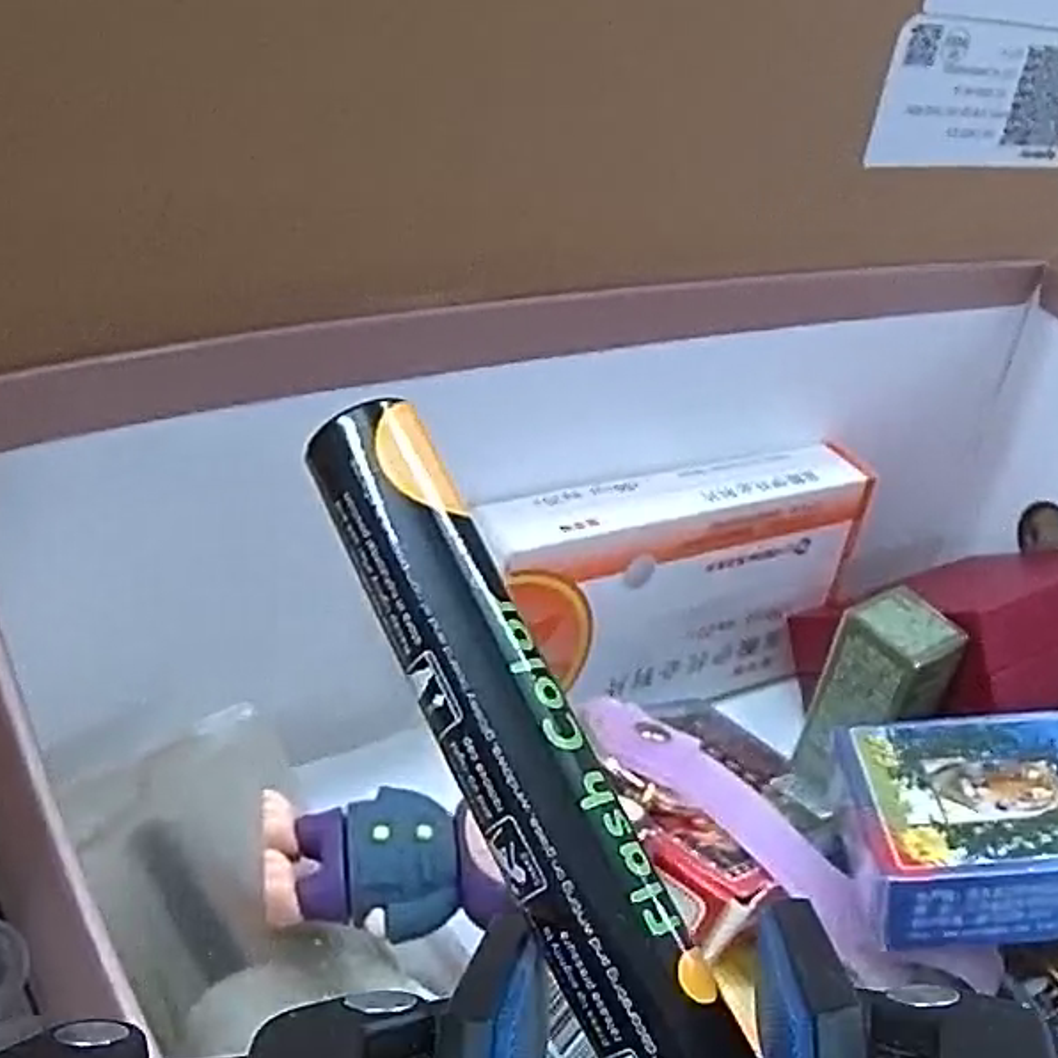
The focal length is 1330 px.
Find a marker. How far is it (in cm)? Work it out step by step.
Location: (661, 1032)
Endpoints: (520, 903), (640, 839)
Size in pixels = sqrt((640 - 520)**2 + (903 - 839)**2) = 136 px
True size ~ 1.4 cm
Depth = focal length * true size / size in pixels = 1330 * 1.4 / 136 = 13.7 cm
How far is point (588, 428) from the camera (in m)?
0.302
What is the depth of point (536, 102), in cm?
24.3
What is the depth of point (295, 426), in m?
0.254
